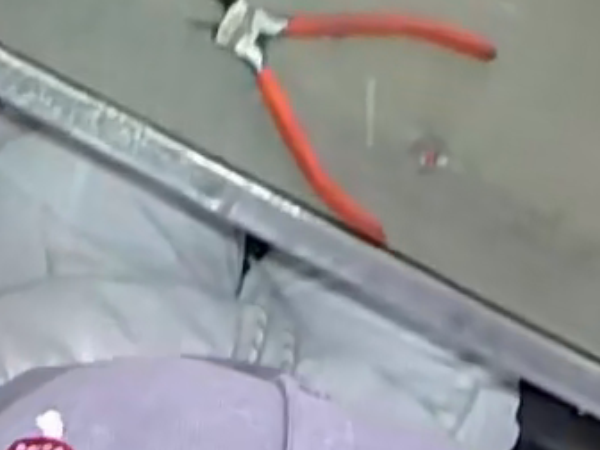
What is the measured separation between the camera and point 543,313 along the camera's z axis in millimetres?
586

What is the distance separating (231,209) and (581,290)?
0.609ft

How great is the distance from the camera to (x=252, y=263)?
0.742 metres

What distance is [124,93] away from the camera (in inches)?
21.81

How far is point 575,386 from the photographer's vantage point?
1.908 ft

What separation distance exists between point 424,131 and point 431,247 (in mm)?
60

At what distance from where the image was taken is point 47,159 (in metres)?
0.659

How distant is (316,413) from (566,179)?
272 millimetres

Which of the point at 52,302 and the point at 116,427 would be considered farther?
the point at 52,302

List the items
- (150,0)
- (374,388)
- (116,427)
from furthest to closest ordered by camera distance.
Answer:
(374,388) > (150,0) > (116,427)

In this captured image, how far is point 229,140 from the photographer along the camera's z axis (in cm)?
55.9

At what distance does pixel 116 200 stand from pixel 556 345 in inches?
10.38

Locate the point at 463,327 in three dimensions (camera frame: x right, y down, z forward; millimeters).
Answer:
(82, 52, 570)

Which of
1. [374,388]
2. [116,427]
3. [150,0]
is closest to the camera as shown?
[116,427]

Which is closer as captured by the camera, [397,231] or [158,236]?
[397,231]

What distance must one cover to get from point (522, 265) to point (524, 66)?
101mm

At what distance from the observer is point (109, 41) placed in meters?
0.552

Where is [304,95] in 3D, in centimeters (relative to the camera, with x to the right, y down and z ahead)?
(0.2, -6.5, 56.2)

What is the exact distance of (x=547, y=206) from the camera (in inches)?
22.95

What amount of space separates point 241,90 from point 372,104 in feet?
0.218

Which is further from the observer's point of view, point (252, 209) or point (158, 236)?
point (158, 236)

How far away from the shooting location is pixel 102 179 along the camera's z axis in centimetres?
66.3

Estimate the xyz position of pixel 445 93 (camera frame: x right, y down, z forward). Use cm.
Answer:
(7.3, -6.7, 57.1)
